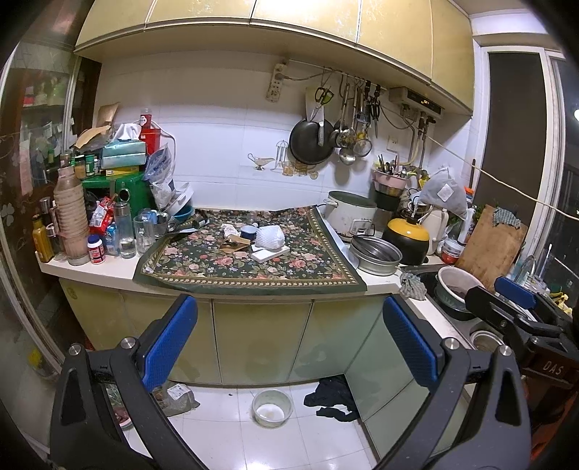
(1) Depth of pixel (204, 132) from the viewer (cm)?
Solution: Approximately 86.0 centimetres.
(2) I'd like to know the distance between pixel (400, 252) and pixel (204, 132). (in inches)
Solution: Approximately 38.1 inches.
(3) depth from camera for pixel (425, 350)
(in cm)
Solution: Approximately 6.8 centimetres.
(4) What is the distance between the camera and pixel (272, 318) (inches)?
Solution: Approximately 27.1 inches.
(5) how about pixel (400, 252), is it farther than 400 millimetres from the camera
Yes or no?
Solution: Yes.
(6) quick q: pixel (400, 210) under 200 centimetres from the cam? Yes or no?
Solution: Yes.
